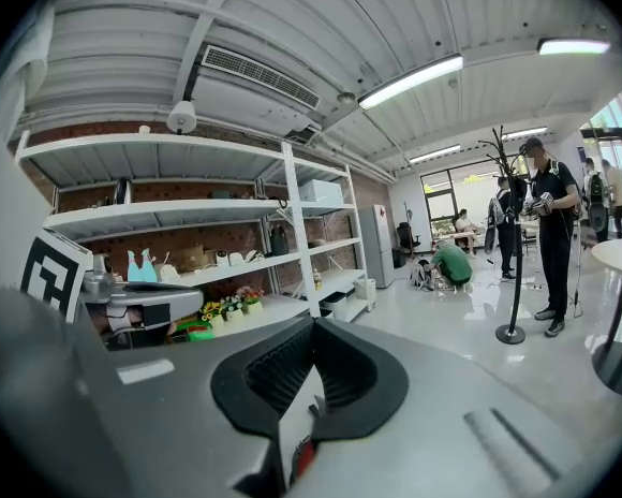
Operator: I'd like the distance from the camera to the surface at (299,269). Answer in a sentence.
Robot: It's 202cm away.
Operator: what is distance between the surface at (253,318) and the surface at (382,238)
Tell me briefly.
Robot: Straight line: 228cm.
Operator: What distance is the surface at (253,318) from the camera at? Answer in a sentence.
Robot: The surface at (253,318) sits about 109cm away.
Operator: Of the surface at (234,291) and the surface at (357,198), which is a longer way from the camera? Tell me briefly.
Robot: The surface at (357,198), I'd say.
